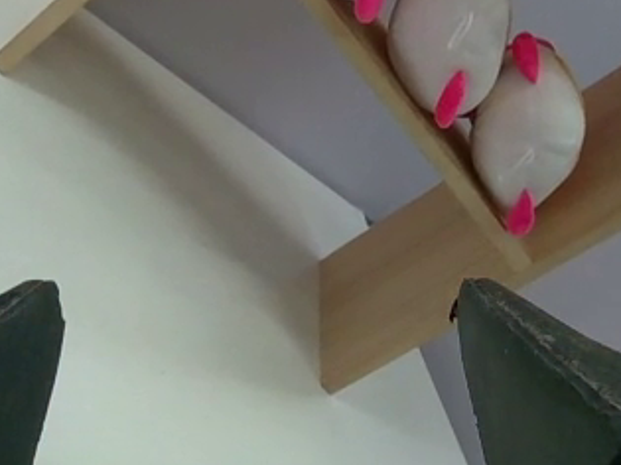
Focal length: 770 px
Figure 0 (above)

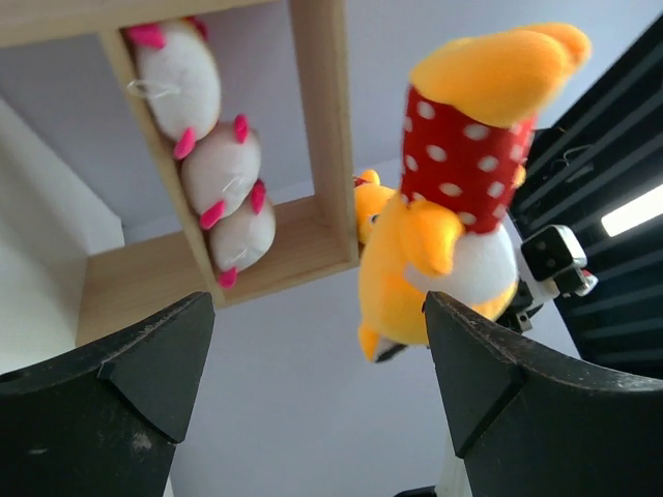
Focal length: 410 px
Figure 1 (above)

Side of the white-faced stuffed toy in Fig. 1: left.
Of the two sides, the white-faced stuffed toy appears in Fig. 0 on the right.
